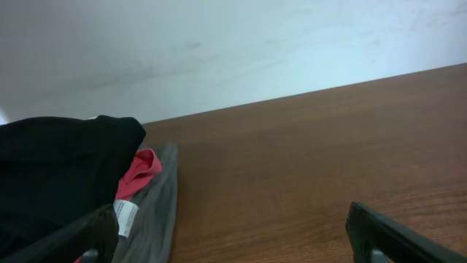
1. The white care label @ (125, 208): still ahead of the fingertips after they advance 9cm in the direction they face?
Yep
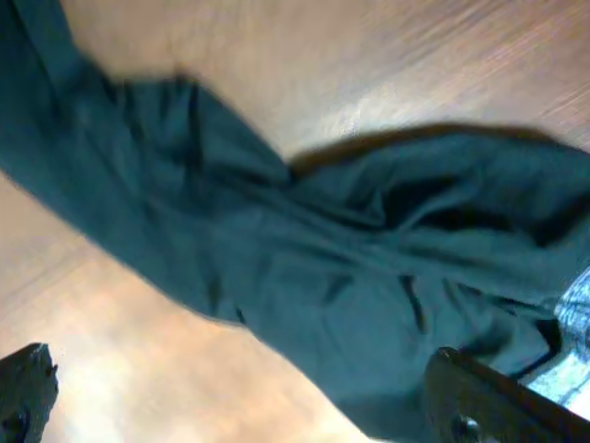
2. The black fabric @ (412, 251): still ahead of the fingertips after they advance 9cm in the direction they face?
Yep
